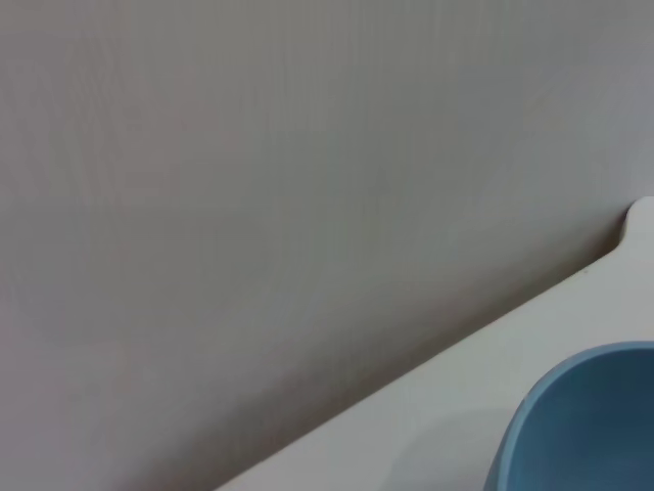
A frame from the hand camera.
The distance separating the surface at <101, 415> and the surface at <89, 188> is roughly 11.7 cm.
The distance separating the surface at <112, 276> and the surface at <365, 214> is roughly 11.6 cm.
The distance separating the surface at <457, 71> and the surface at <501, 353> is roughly 17.3 cm.
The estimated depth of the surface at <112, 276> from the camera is 22.9 cm.
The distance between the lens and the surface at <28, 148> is 18.4 cm.
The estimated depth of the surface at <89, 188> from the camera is 20.2 cm.
